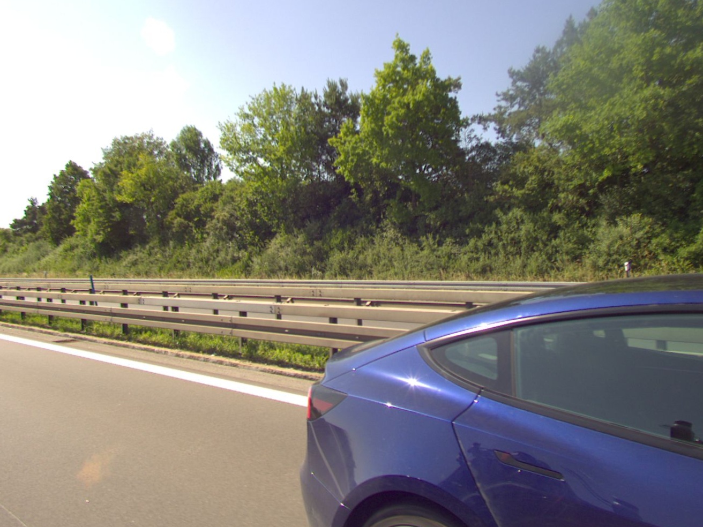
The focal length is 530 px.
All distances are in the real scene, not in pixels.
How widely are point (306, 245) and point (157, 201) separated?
768 inches

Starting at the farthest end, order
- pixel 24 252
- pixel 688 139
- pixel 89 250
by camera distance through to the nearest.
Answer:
pixel 24 252 → pixel 89 250 → pixel 688 139

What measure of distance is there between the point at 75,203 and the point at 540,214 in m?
58.0

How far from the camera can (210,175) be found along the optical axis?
168 feet

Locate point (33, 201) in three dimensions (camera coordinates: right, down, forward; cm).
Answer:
(-4626, -887, 7638)

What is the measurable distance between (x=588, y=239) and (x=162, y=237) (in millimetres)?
35659

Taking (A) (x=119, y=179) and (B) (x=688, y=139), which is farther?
(A) (x=119, y=179)

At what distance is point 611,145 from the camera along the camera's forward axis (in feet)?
70.5

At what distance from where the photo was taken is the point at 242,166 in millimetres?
37597

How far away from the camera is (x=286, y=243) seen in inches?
1365

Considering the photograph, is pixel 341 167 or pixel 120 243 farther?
pixel 120 243

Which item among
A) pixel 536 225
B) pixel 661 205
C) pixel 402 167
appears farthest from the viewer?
pixel 402 167

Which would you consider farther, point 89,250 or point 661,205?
point 89,250

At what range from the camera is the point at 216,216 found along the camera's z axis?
39639mm

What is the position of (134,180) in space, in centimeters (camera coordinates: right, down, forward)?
(-1965, -737, 4790)

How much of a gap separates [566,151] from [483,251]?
6.02 m

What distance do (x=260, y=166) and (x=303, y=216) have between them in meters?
4.79

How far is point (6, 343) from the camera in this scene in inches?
446

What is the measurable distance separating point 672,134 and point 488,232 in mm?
8515

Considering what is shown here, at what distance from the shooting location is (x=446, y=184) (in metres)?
31.2

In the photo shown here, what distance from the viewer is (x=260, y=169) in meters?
36.9

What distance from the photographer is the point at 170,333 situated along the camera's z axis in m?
10.3

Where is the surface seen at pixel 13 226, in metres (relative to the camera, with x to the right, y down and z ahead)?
(-48.56, -5.23, 75.28)
